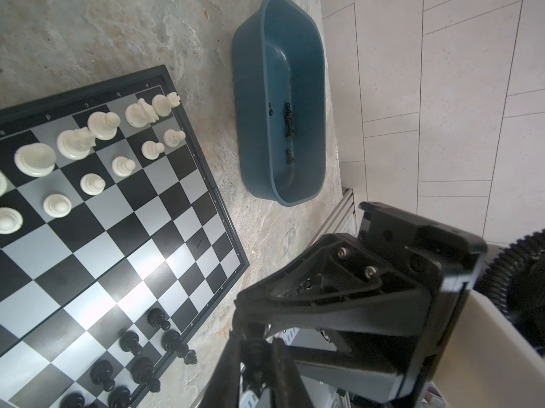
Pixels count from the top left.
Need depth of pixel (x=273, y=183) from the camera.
~29.6 cm.
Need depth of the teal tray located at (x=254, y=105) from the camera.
~29.3 cm.
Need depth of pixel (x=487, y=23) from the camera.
~47.1 cm.
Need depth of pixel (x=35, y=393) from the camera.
~14.5 cm.
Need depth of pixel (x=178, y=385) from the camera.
~26.7 cm.
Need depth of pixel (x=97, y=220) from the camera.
~17.7 cm.
